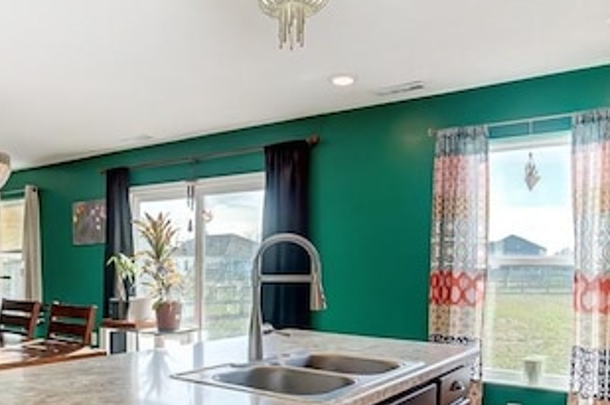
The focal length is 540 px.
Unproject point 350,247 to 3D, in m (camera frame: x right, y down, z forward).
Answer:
(0.32, 0.35, 4.05)

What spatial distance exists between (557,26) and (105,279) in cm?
431

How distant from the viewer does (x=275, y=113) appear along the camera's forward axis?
4330 mm

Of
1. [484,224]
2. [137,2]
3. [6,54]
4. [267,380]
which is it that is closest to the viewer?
[267,380]

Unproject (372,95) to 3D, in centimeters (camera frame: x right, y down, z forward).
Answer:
(43, -69, 389)

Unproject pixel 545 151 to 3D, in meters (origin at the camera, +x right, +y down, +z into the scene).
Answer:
(1.45, -0.28, 3.61)

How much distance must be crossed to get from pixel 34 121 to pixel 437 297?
3.37 m

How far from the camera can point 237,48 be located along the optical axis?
3.02 meters

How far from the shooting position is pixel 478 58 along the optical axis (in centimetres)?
325

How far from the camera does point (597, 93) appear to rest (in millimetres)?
3401

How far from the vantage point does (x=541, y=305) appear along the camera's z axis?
11.4 ft

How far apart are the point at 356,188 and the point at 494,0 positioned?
1.74m

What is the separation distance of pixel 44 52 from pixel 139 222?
2590mm

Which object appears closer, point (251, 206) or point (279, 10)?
point (279, 10)

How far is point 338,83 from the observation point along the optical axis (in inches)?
142

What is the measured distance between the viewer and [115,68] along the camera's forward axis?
10.6 ft

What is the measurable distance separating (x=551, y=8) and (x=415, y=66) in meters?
0.82

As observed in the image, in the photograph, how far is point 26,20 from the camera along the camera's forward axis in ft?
8.39

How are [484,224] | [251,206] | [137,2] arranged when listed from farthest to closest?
[251,206]
[484,224]
[137,2]

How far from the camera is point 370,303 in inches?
154

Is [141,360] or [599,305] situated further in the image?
[599,305]

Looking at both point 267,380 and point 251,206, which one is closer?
point 267,380

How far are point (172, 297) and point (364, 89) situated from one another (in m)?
2.62
